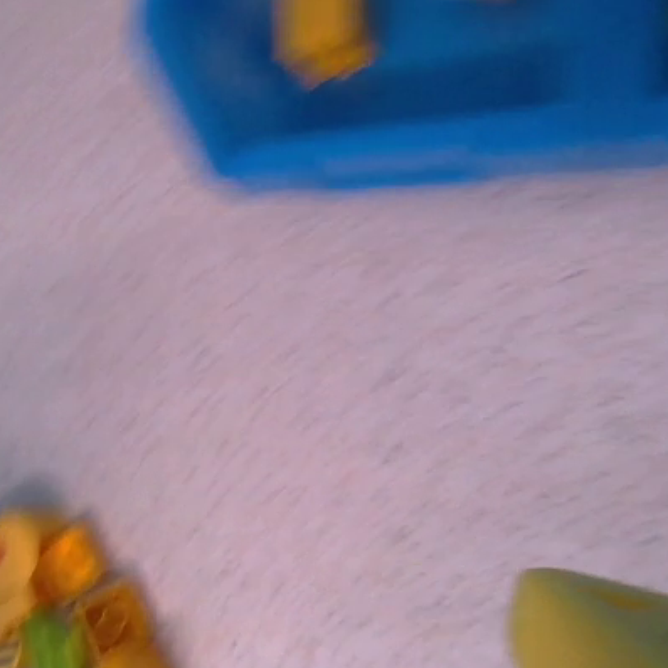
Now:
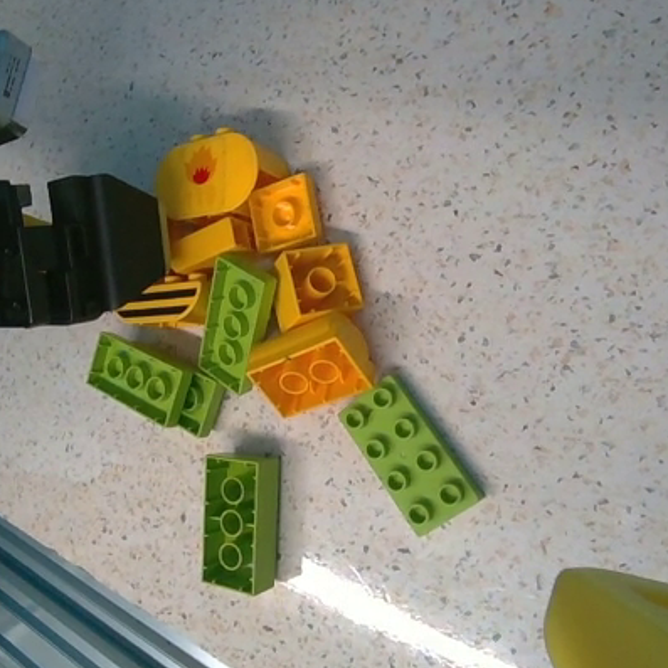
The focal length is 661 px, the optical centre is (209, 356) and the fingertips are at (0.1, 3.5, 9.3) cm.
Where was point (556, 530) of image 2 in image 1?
out of view
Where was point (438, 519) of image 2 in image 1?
out of view
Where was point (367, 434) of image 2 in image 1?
out of view
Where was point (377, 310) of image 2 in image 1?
[166, 632]
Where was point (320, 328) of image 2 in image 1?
out of view
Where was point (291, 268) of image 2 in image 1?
[86, 615]
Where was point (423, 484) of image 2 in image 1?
out of view
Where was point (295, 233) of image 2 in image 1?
[84, 579]
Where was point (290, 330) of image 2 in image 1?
out of view
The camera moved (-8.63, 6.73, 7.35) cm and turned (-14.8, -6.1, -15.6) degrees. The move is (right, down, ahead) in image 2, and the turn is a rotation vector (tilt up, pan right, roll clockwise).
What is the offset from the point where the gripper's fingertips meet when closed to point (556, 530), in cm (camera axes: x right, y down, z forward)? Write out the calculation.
Same point in image 1: out of view, so can't triangulate
Depth ~ 25.4 cm
Right of the camera ~ 13.5 cm
Down from the camera ~ 6.8 cm
From the fingertips = (right, down, depth) - fingertips = (13.5, 6.8, 25.4) - (0.1, 3.5, 9.3) = (13.4, 3.3, 16.1) cm
Is that point where the fingertips would close? no
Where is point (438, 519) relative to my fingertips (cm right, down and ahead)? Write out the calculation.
Same point in image 1: out of view, so can't triangulate
Depth ~ 27.2 cm
Right of the camera = (x - centre x) * depth / focal length = (438 - 209) * 27.2 / 661 = 9.4 cm
Down from the camera = (y - centre y) * depth / focal length = (519 - 356) * 27.2 / 661 = 6.7 cm
From the fingertips = (right, down, depth) - fingertips = (9.4, 6.7, 27.2) - (0.1, 3.5, 9.3) = (9.3, 3.2, 17.9) cm
Is that point where the fingertips would close? no
